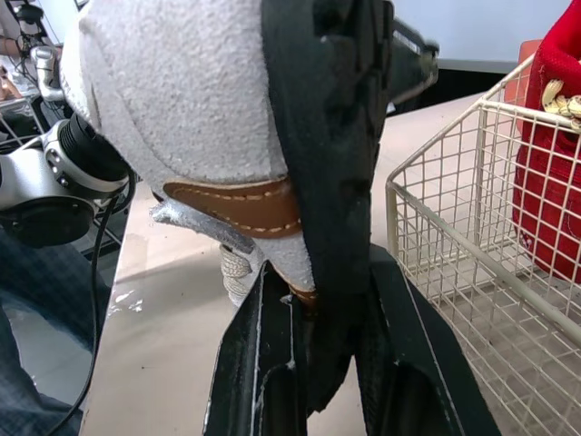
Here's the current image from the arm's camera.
**Question:** dist point (162, 411) to point (82, 107)?
[a] 95.9 centimeters
[b] 45.5 centimeters
[c] 21.6 centimeters
[d] 202.1 centimeters
**Answer:** c

**Question:** How much more remote from the camera is point (162, 411) than point (565, 145)?
[a] 3.7 centimeters
[b] 5.9 centimeters
**Answer:** b

**Question:** Distance of point (140, 292) from the lens?
[a] 32.9 centimeters
[b] 75.8 centimeters
[c] 115.1 centimeters
[d] 49.9 centimeters
**Answer:** a

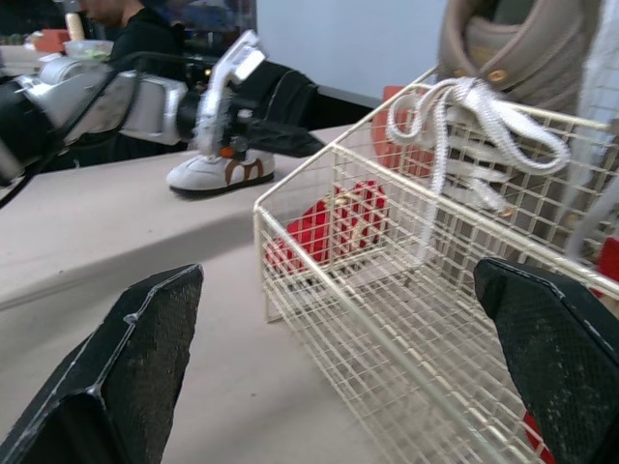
**Question:** dist point (357, 276) to point (43, 164)?
[a] 26.7 centimeters
[b] 102.4 centimeters
[c] 52.3 centimeters
**Answer:** a

**Question:** How much more remote from the camera is point (251, 110) than point (588, 141)?
[a] 41.5 centimeters
[b] 10.6 centimeters
[c] 26.3 centimeters
[d] 16.7 centimeters
**Answer:** d

**Question:** Distance of point (55, 150) from the lens?
[a] 17.8 centimeters
[b] 28.6 centimeters
**Answer:** b

